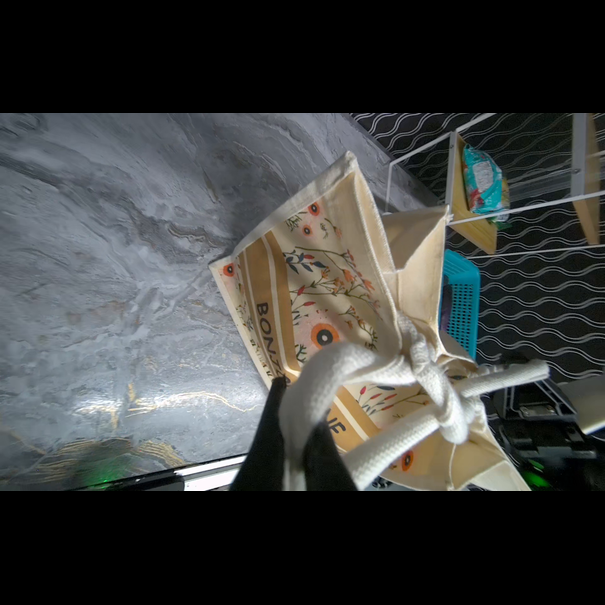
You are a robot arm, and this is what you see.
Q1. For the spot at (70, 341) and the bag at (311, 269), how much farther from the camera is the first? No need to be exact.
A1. 65 millimeters.

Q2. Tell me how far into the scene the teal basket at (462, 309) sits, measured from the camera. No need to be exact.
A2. 757 millimeters.

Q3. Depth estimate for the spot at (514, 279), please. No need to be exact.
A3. 695 millimeters.

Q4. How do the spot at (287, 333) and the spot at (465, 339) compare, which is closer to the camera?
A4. The spot at (287, 333).

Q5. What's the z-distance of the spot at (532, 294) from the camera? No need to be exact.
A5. 654 millimeters.

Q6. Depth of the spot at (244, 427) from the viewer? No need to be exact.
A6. 361 millimeters.

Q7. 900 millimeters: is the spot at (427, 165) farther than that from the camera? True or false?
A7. False.

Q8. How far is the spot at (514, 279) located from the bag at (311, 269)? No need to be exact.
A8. 860 millimeters.

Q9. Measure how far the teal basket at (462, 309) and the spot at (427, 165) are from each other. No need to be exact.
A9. 477 millimeters.

